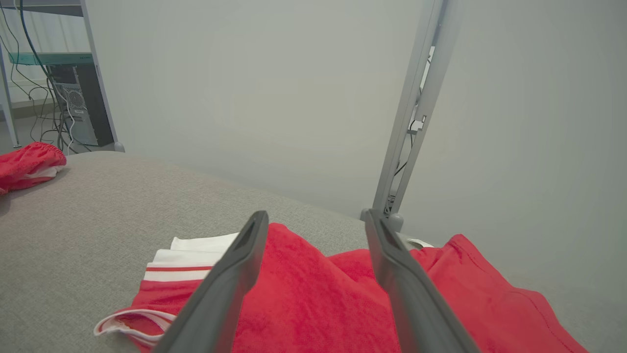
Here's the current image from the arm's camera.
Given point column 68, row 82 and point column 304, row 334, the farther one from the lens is point column 68, row 82.
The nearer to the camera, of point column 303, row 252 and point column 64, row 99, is point column 303, row 252.
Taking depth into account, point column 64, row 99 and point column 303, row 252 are 1.45 m apart.
